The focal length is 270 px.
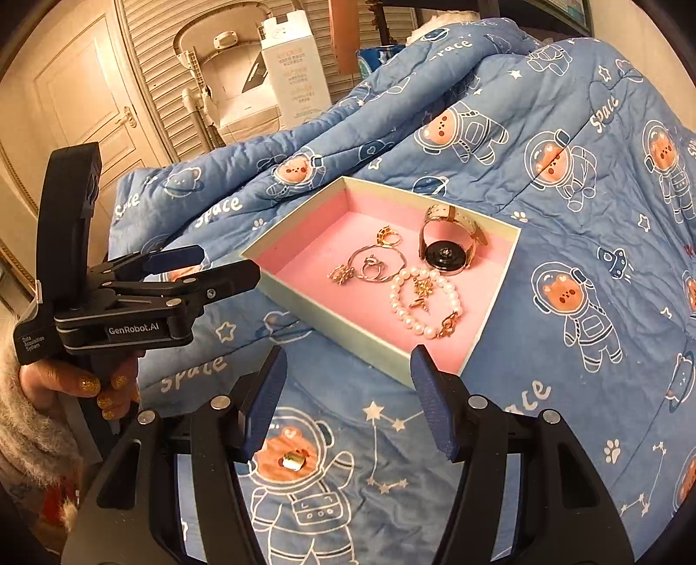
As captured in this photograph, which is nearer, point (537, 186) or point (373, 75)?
point (537, 186)

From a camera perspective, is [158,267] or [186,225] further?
[186,225]

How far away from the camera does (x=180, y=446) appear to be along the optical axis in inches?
2.29

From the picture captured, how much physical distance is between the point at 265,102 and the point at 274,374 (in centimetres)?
125.8

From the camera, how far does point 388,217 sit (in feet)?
0.941

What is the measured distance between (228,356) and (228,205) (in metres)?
0.204

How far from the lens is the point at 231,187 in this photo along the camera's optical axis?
332 mm

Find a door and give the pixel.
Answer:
[83, 100]

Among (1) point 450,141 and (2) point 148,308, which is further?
(1) point 450,141

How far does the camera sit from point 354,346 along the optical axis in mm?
179

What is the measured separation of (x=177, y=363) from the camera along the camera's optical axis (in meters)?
0.207

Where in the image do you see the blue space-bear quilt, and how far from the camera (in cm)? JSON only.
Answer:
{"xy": [566, 182], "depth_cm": 21.9}

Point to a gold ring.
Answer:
(388, 236)

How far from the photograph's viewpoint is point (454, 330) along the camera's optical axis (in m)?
0.194

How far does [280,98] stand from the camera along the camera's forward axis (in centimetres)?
47.5

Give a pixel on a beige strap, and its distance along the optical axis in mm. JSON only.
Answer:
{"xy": [439, 213], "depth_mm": 201}

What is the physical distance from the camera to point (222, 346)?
0.218 m

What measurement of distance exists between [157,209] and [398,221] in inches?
12.18

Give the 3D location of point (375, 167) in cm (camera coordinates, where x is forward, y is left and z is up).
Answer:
(33.1, -3.7, 14.9)

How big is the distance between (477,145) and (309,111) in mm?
404

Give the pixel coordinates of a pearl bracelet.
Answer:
(401,311)

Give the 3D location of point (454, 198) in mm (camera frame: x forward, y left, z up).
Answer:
(300, -132, 100)

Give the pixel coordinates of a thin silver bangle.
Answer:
(397, 255)
